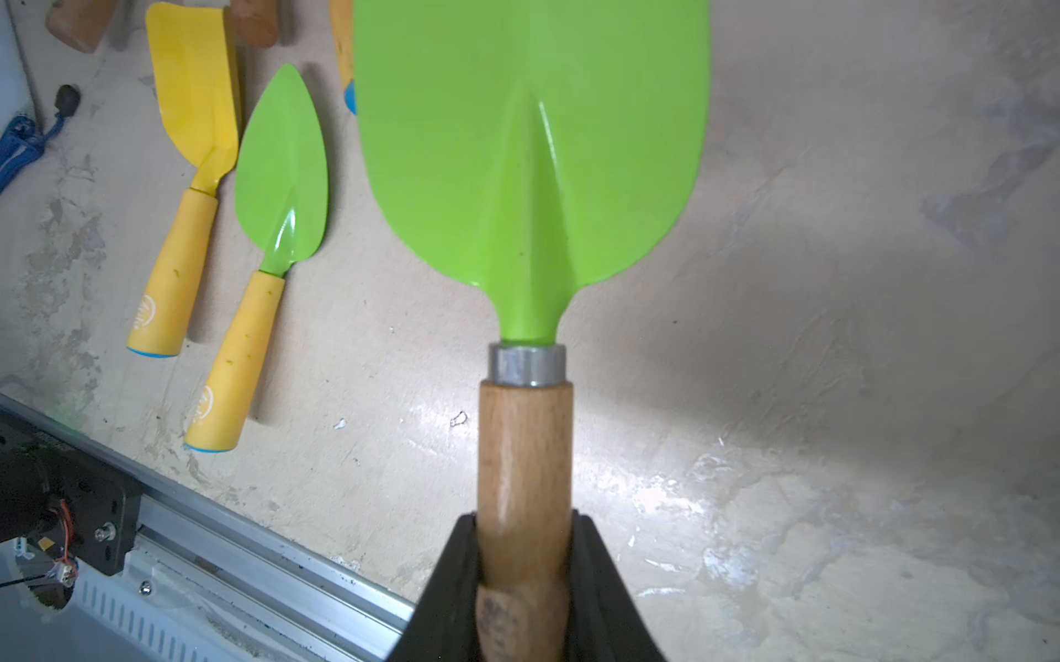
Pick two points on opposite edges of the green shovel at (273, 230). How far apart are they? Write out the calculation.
Real size ≈ 20.6 cm
Opposite edges: (233, 447), (302, 79)
Apparent size = sqrt((302 - 233)^2 + (447 - 79)^2) = 374 px
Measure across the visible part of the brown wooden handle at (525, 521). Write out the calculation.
Real size ≈ 2.0 cm
Opposite edges: (476, 521), (571, 522)
Apparent size = sqrt((571 - 476)^2 + (522 - 521)^2) = 95 px
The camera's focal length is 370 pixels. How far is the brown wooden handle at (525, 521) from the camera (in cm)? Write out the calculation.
Distance from the camera = focal length * real size / apparent size = 370 * 2.0 / 95 = 7.8 cm
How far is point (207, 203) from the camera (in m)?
0.244
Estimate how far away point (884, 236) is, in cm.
15.7
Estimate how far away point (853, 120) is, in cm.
15.9
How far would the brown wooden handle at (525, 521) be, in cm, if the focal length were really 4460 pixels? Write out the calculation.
Distance from the camera = focal length * real size / apparent size = 4460 * 2.0 / 95 = 93.9 cm
